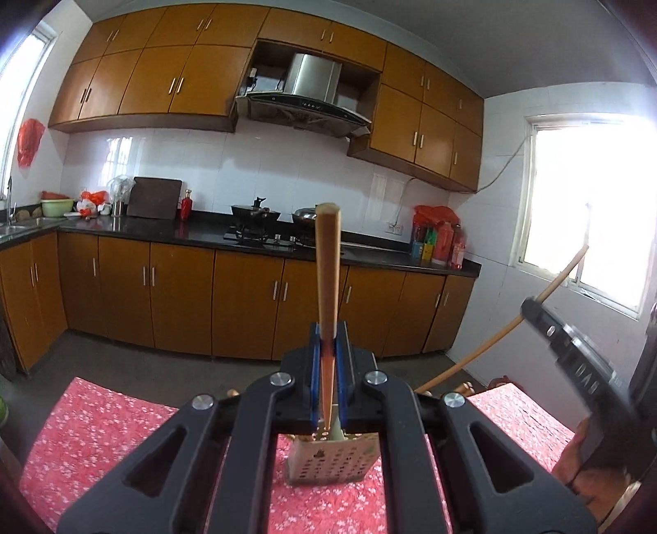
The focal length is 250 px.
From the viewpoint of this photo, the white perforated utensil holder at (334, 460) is 0.3 meters away.
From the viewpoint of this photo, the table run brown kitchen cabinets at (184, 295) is 1.2 meters away.
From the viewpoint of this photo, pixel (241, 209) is 1.4 meters away.
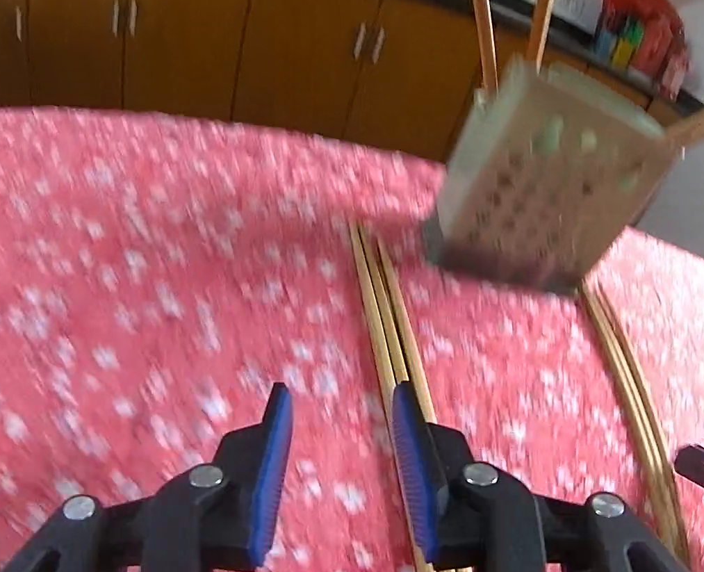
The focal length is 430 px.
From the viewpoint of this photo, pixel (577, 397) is 0.2 meters away.
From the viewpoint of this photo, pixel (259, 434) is 0.1 meters away.
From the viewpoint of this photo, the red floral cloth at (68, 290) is 0.2 meters away.
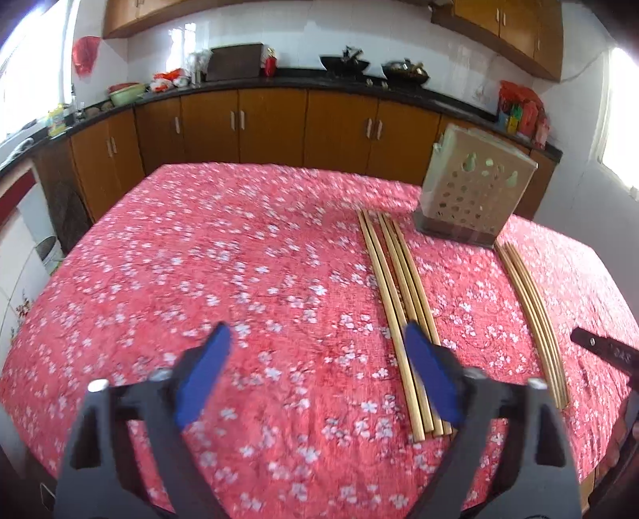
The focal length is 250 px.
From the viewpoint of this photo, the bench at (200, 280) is 0.2 meters away.
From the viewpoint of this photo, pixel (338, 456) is 0.1 meters away.
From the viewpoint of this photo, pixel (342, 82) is 1.1 meters away.
